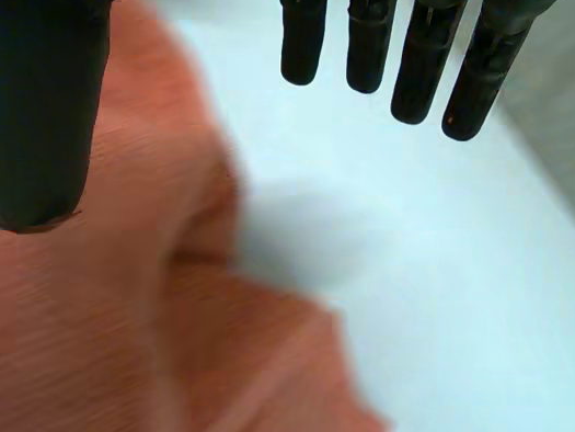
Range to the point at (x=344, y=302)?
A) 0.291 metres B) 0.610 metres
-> A
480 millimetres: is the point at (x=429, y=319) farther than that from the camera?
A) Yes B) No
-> B
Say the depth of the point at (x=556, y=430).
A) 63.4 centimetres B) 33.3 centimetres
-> B
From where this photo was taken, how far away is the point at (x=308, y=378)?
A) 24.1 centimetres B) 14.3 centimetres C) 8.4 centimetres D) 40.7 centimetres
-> A
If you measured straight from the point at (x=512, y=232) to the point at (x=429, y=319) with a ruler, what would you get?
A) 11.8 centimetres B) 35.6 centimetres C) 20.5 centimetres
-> C
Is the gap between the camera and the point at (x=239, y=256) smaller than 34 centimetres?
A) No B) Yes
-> B
